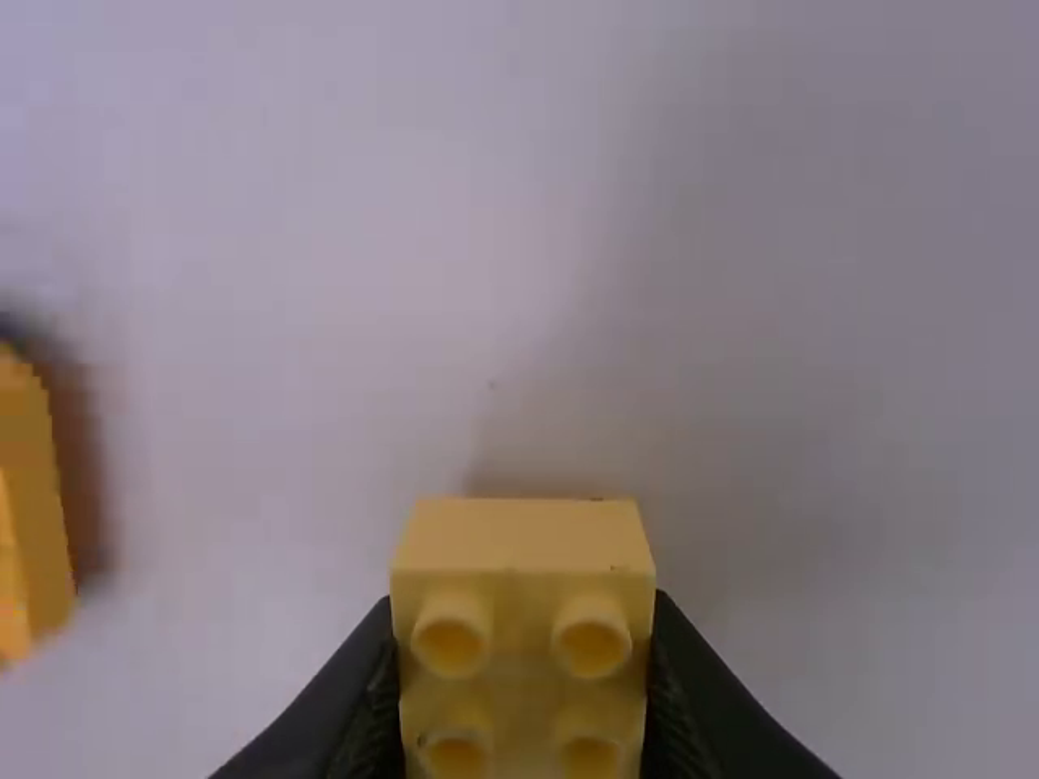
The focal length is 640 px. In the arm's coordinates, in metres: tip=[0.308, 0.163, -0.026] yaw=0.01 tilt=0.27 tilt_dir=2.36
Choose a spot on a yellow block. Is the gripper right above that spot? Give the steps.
Yellow block: at (525, 544)
Where the gripper would land: (526, 630)
Error right in the image ~ 0.002 m
Error up in the image ~ 0.019 m
Image right, in the arm's axes = (cos(yaw), sin(yaw)) = (cos(0.01), sin(0.01)) = (1.000, 0.010)
Image up, in the arm's axes = (-sin(yaw), cos(yaw)) = (-0.010, 1.000)
Move = error right * image right + error up * image up = 0.002 * (1.000, 0.010) + 0.019 * (-0.010, 1.000) = (0.002, 0.019) m
New position = tip + move = (0.308, 0.163) + (0.002, 0.019) = (0.310, 0.182) m
Distance to move = sqrt(0.002**2 + 0.019**2) = 0.019 m
Lined up (within 0.02 m)? 0.019 < 0.02, so yes
